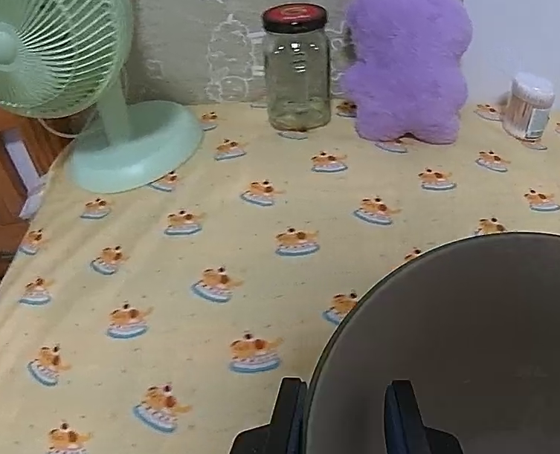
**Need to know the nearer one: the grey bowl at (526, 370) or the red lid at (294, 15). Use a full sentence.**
Between the grey bowl at (526, 370) and the red lid at (294, 15), the one more in the foreground is the grey bowl.

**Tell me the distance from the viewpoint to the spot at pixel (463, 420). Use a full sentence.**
From the lens, the spot at pixel (463, 420) is about 129 millimetres away.

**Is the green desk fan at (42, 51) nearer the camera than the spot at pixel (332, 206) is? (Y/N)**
Y.

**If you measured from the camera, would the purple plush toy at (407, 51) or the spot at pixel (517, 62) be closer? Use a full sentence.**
Of the purple plush toy at (407, 51) and the spot at pixel (517, 62), the lower depth value goes to the purple plush toy at (407, 51).

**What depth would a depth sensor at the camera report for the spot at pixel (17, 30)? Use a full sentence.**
The estimated depth of the spot at pixel (17, 30) from the camera is 315 millimetres.

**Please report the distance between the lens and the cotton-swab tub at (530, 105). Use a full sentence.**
The camera's distance to the cotton-swab tub at (530, 105) comes out to 474 millimetres.

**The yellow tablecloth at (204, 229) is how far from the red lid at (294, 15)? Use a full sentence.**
From the red lid at (294, 15) to the yellow tablecloth at (204, 229) it is 246 millimetres.

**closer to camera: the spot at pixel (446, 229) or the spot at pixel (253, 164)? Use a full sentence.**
Of the spot at pixel (446, 229) and the spot at pixel (253, 164), the camera is closer to the spot at pixel (446, 229).

